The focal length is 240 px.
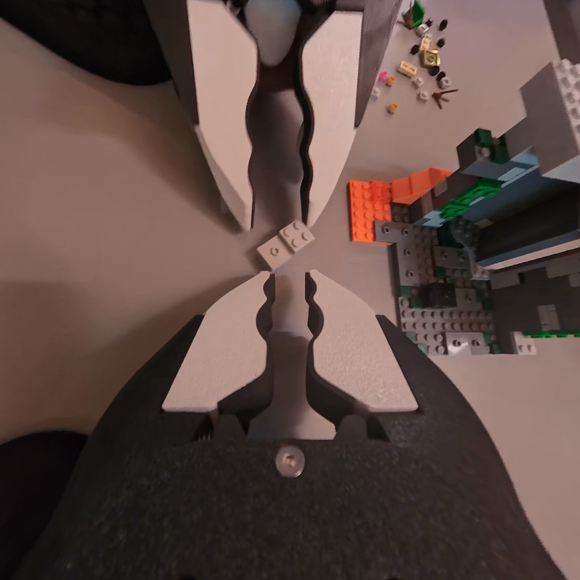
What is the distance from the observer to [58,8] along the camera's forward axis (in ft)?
0.469

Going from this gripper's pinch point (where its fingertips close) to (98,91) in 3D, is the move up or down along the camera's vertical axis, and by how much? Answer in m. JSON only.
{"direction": "up", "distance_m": 0.119}

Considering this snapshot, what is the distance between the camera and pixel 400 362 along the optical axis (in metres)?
0.075

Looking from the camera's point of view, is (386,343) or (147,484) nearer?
(147,484)

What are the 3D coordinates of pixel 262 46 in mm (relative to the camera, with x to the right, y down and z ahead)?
(-14, -122, 122)

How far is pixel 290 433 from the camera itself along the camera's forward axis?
0.141 m

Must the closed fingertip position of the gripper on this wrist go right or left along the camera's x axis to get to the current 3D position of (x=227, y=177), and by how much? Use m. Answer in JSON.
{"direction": "left", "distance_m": 0.032}

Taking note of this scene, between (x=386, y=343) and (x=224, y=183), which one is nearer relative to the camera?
(x=386, y=343)

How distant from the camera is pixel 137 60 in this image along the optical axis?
15.4cm

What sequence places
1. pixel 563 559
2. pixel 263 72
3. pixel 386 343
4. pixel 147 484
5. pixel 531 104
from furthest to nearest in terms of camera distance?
1. pixel 563 559
2. pixel 263 72
3. pixel 531 104
4. pixel 386 343
5. pixel 147 484

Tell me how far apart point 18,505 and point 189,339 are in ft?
0.330

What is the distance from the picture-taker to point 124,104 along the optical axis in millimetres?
159

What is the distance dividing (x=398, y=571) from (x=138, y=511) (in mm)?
44

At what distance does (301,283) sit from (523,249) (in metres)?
0.144

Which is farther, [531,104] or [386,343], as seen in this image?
[531,104]

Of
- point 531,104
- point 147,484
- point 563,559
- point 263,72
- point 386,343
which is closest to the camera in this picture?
point 147,484

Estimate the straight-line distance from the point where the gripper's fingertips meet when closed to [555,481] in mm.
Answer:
240

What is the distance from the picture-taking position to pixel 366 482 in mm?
47

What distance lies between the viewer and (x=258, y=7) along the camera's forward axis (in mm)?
109

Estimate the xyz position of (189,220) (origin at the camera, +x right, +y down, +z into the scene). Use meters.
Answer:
(-0.064, -0.044, 0.154)

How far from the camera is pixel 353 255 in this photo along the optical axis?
0.573 ft

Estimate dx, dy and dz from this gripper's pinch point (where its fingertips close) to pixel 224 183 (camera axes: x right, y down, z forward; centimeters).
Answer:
(-3.5, -4.7, -1.6)

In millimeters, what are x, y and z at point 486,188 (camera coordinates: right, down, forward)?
(110, -57, 137)

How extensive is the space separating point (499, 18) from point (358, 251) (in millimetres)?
358

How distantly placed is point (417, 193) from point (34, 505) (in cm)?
25.9

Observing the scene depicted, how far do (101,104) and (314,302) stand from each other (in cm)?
18.8

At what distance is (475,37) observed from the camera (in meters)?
0.262
